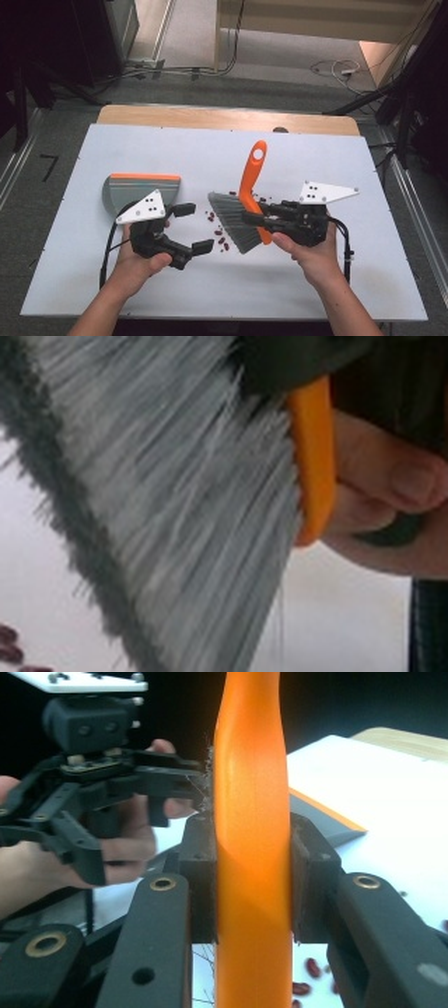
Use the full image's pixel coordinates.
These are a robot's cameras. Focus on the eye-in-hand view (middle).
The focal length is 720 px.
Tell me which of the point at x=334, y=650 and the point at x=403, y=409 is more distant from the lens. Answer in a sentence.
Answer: The point at x=334, y=650, it's more distant.
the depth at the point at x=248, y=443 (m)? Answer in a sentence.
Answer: That's 0.153 m.
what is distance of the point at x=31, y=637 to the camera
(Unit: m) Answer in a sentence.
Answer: That's 0.315 m.
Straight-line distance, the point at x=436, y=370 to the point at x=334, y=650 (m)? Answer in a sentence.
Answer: They're about 0.239 m apart.
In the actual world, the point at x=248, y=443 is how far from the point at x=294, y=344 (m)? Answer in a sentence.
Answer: I get 0.021 m.
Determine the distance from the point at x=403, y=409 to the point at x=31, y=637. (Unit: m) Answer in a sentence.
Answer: It's about 0.187 m.
